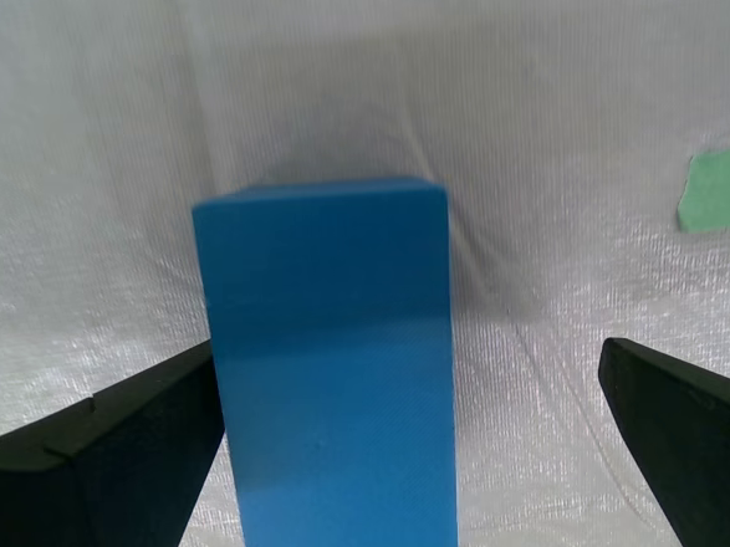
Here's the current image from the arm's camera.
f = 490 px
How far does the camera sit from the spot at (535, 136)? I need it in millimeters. 109 millimeters
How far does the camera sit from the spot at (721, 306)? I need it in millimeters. 118 millimeters
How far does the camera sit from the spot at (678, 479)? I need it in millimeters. 81 millimeters
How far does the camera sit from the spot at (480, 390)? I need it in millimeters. 124 millimeters
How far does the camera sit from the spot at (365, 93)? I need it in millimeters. 107 millimeters
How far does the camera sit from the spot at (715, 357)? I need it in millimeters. 121 millimeters
